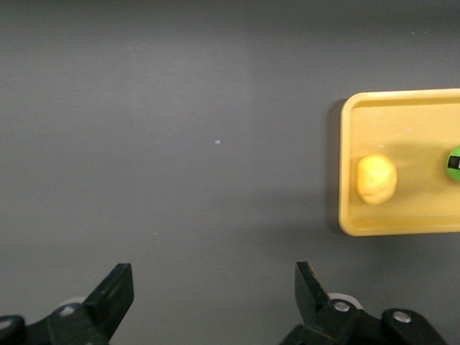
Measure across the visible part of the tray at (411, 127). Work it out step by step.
Real size ≈ 26.4 cm
Edge pixels: (399, 91), (399, 233)
Size in pixels = 233 − 91 = 142 px
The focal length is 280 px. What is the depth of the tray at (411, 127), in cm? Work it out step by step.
Distance from the camera = focal length × real size / size in pixels = 280 × 26.4 / 142 = 52.1 cm
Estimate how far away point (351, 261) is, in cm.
56.4
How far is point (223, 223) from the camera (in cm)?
55.1
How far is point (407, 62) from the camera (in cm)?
50.4
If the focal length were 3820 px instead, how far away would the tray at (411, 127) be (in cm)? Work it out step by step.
Distance from the camera = focal length × real size / size in pixels = 3820 × 26.4 / 142 = 710.2 cm
